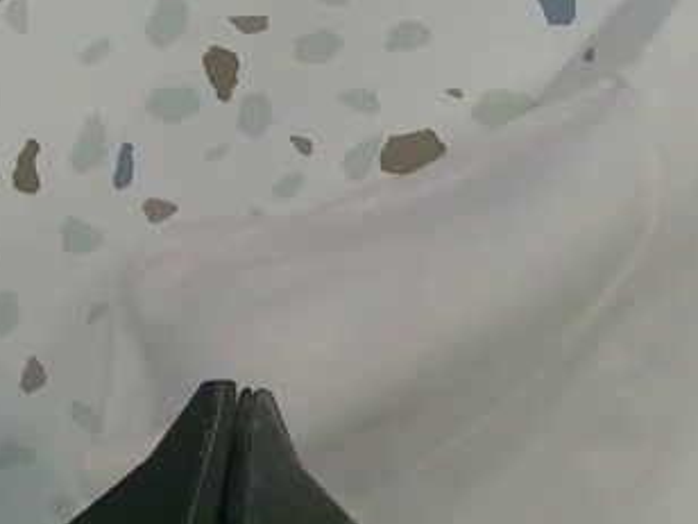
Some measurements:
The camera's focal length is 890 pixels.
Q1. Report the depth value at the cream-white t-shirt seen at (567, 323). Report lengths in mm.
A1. Looks like 271 mm.

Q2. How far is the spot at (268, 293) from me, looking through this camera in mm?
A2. Around 275 mm.

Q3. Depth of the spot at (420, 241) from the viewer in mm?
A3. Maybe 275 mm.

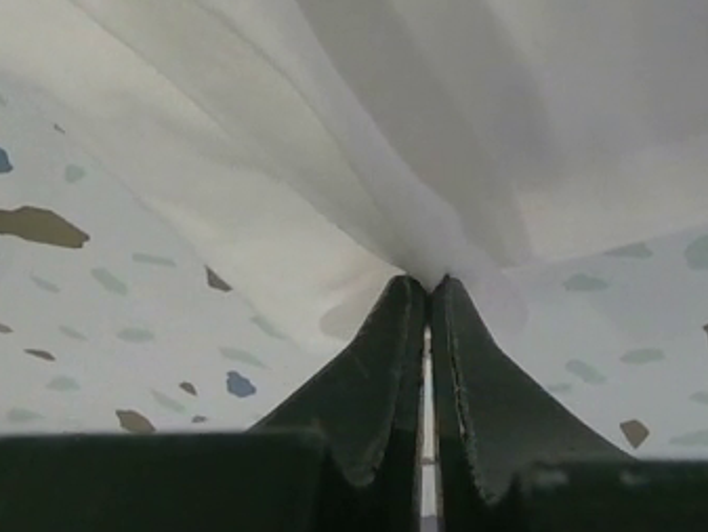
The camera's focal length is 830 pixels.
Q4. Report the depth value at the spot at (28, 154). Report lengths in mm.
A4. Looks like 186 mm.

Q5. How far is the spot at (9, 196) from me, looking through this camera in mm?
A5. Around 200 mm.

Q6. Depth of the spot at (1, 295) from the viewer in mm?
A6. Maybe 237 mm.

